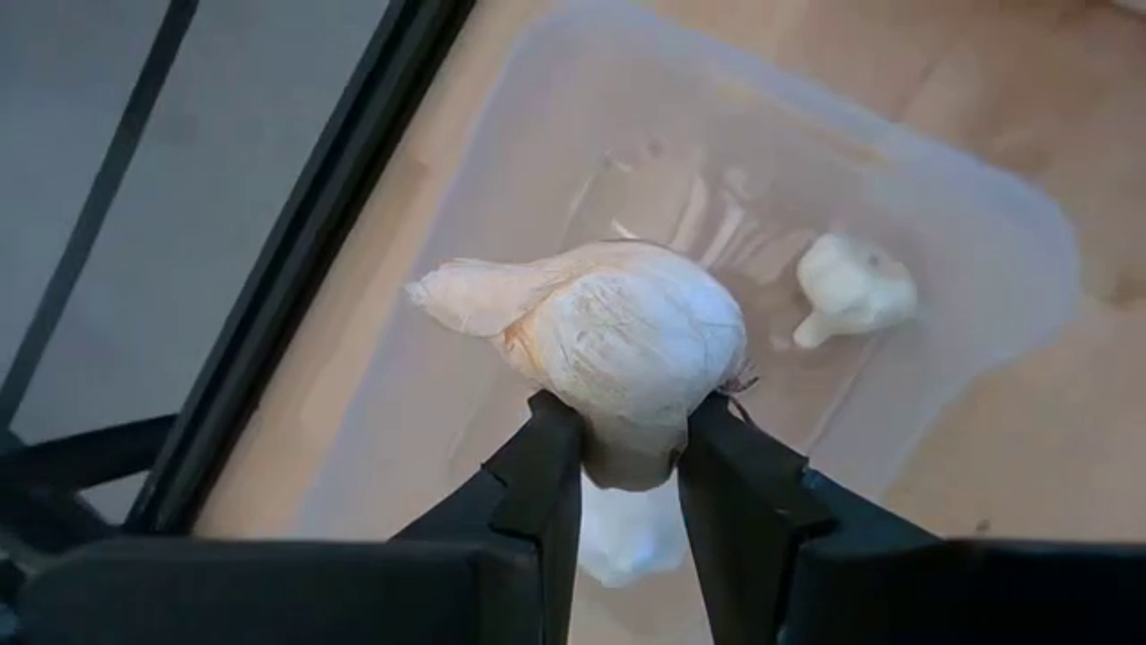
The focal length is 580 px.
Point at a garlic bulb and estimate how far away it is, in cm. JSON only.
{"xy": [606, 319], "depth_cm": 9.4}
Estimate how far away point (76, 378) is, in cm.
133.0
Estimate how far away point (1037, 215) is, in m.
0.184
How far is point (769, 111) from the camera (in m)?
0.202
